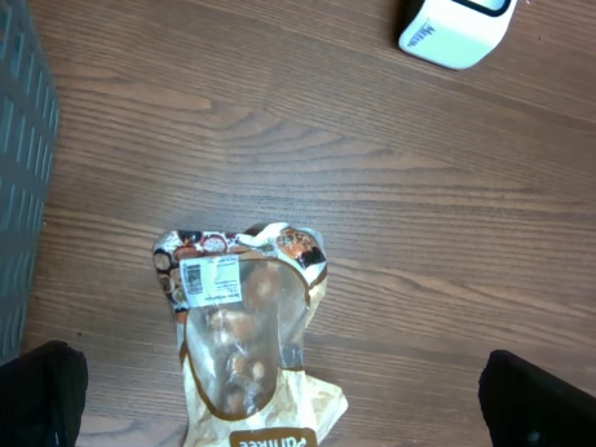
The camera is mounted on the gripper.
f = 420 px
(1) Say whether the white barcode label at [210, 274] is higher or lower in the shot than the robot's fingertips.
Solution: Higher.
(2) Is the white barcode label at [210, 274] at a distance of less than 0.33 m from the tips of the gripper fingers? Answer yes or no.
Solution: Yes.
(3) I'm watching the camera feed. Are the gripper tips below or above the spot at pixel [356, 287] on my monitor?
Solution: Below.
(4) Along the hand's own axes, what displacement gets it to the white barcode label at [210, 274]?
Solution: 0.057 m left; 0.118 m down; 0.215 m forward.
